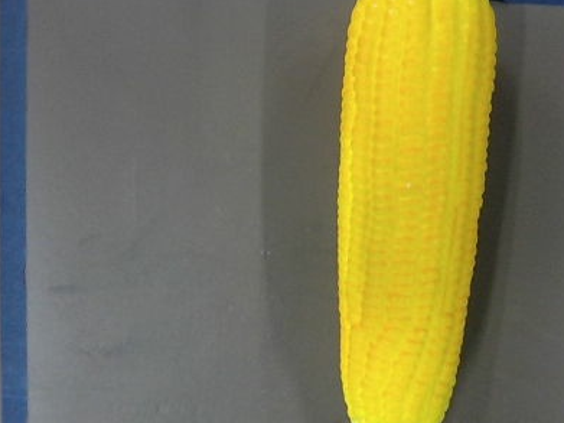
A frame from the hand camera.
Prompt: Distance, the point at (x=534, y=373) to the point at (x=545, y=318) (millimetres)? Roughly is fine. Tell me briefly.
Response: About 23 millimeters, straight-line.

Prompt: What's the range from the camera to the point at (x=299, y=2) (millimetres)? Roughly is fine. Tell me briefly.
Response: 245 millimeters or so.

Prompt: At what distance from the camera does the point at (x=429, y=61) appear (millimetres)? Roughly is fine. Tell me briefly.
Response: About 204 millimeters.

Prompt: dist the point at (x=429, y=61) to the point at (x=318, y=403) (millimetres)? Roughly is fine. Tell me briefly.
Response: About 138 millimeters.

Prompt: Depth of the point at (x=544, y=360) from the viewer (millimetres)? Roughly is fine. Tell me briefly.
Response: I'd say 258 millimeters.

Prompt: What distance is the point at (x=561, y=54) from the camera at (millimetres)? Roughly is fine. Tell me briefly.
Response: I'd estimate 246 millimeters.

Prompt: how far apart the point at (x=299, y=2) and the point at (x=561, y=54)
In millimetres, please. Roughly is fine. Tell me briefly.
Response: Roughly 100 millimeters.

